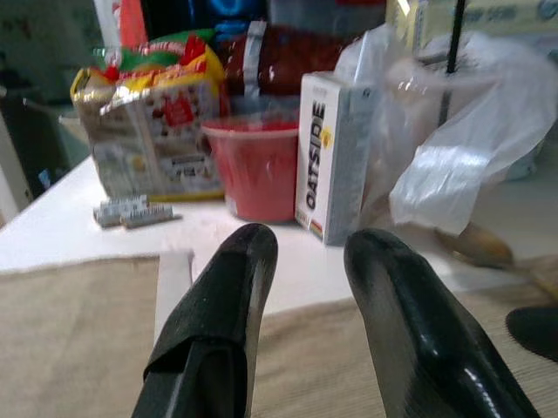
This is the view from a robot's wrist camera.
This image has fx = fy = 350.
(1) Does the white carton at (336, 106) fit in 11cm of space side to side? True or false?
Solution: true
(2) Tell me the actual length of the white carton at (336, 106). Give it in cm. Number only.
Solution: 11.9
(3) What is the distance between the camera and the red container, in cm? Number only.
Solution: 27.6
